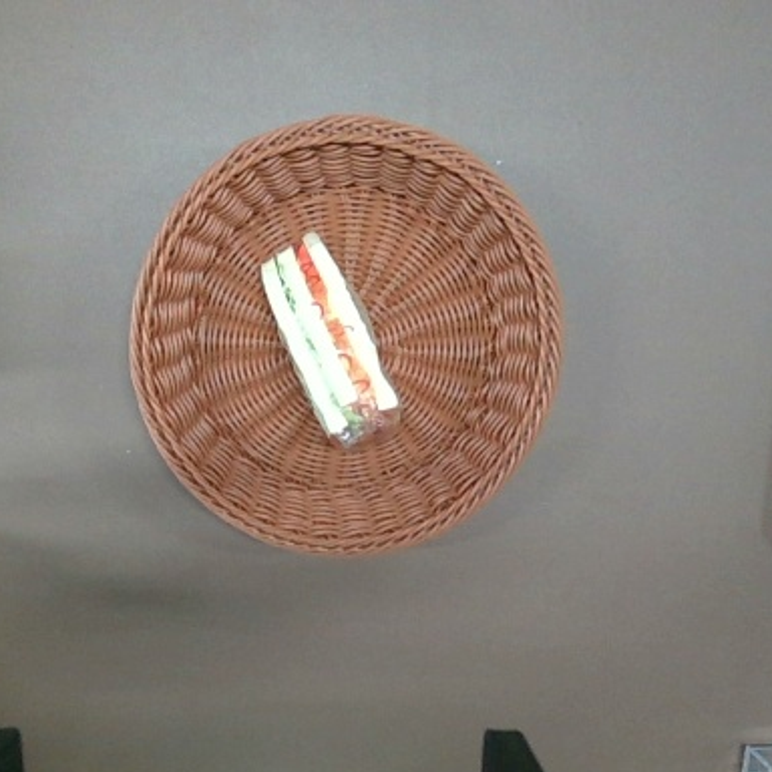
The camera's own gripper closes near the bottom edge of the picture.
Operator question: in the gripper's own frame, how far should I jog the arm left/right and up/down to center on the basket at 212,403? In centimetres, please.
left by 6.3 centimetres / up by 4.9 centimetres
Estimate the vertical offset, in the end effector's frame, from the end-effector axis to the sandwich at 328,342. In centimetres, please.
up by 9.0 centimetres
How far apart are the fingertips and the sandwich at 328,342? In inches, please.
13.9 inches
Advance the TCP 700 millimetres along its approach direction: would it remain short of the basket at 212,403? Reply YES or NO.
NO
